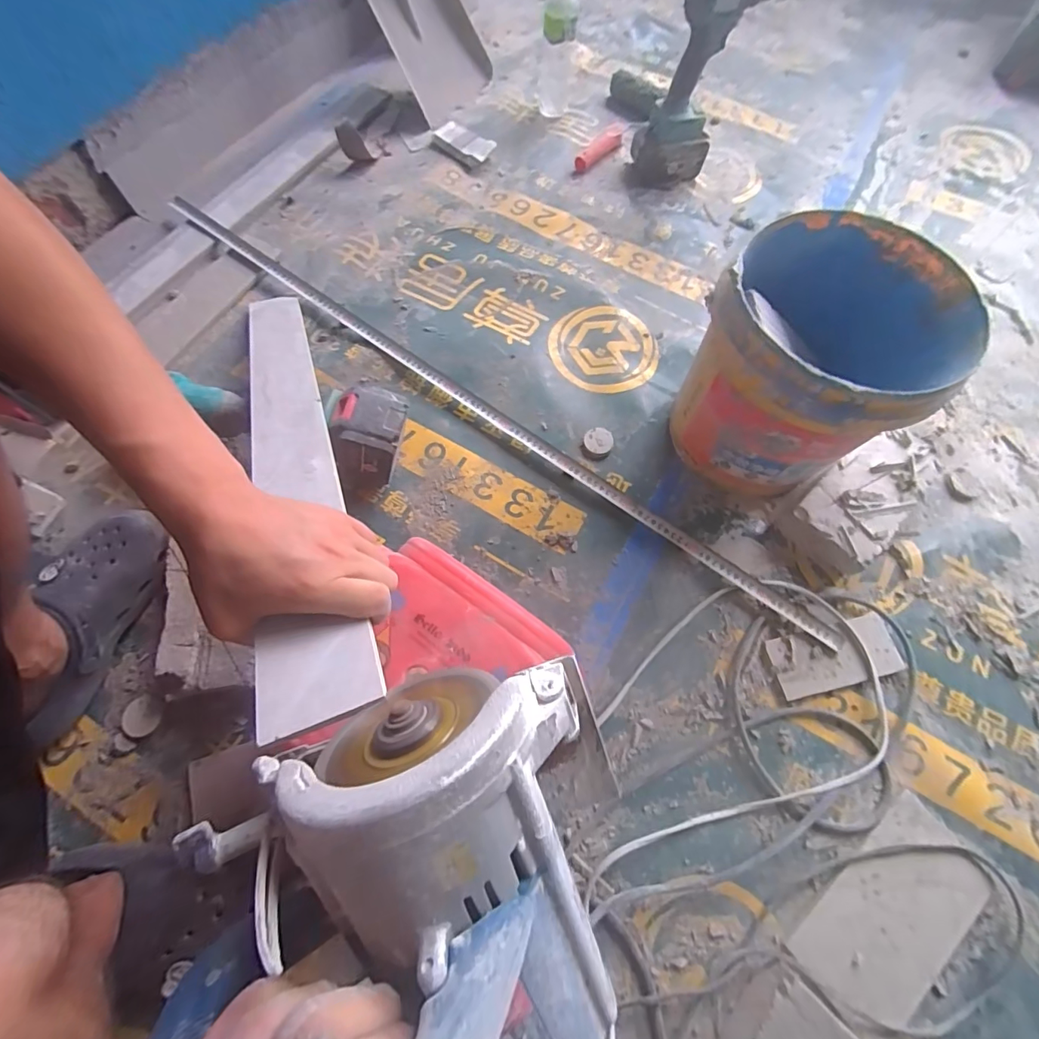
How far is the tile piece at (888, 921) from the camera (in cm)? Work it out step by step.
Edges: (957, 837), (830, 994)
Actual span ≈ 19.9 cm
Span in the image = √((957 − 830)² + (994 − 837)²) = 202 px
Focal length ≈ 470 px
Distance = focal length × actual span / span in the image = 470 × 19.9 / 202 = 46.3 cm
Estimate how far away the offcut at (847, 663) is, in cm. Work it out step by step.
Edges: (775, 672), (894, 641)
Actual span ≈ 14.4 cm
Span in the image = √((894 − 775)² + (672 − 641)²) = 123 px
Distance = focal length × actual span / span in the image = 470 × 14.4 / 123 = 55.0 cm
